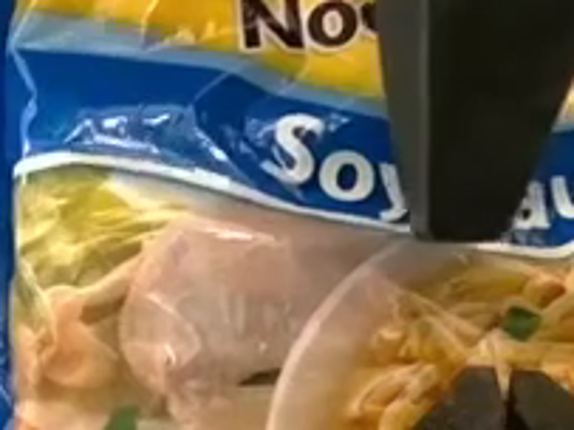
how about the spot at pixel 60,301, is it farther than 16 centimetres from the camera No.
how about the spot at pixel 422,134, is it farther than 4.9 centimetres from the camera Yes.
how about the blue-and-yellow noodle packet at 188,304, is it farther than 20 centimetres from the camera No.
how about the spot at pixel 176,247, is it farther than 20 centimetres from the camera No.
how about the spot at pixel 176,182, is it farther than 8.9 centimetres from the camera Yes.
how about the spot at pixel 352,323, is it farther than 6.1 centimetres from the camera Yes.
